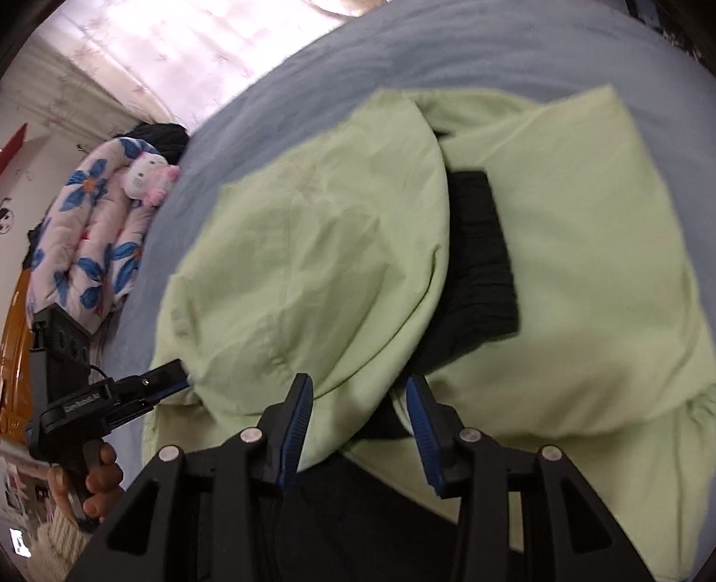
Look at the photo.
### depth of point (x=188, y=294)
18.8 centimetres.

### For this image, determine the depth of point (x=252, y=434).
7.3 centimetres.

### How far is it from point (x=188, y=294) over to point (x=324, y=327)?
11.8 centimetres.

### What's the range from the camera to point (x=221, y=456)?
6.2 centimetres.

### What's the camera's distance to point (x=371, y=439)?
14.1 centimetres.

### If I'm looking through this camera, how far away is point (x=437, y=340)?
13.6 centimetres.

